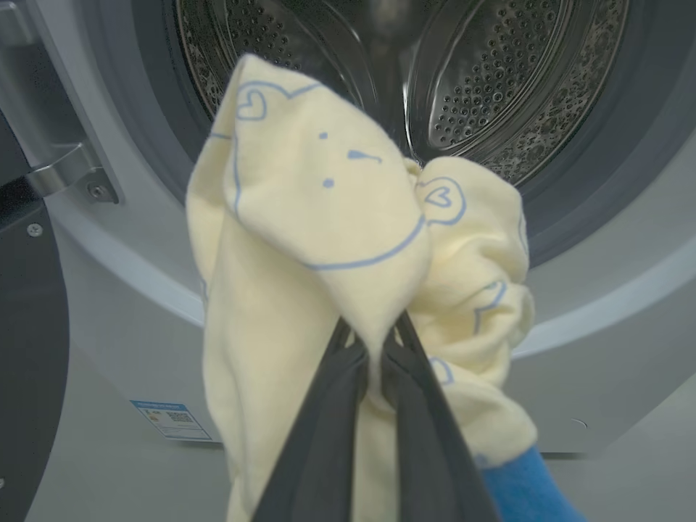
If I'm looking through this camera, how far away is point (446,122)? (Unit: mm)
522 mm.
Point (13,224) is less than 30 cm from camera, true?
Yes.
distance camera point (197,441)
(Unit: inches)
20.0 in.
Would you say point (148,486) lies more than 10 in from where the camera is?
Yes.
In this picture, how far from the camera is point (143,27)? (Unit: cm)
18.3 cm.
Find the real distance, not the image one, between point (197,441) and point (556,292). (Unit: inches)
19.3 in.
